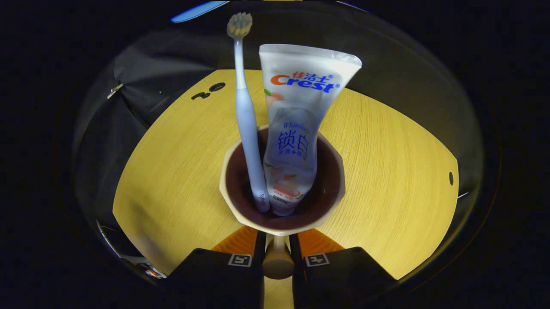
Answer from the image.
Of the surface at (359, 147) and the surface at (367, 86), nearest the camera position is the surface at (359, 147).
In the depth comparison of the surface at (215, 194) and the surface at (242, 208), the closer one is the surface at (242, 208).
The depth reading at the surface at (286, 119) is 6.8 cm.
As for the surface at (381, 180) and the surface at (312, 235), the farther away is the surface at (381, 180).
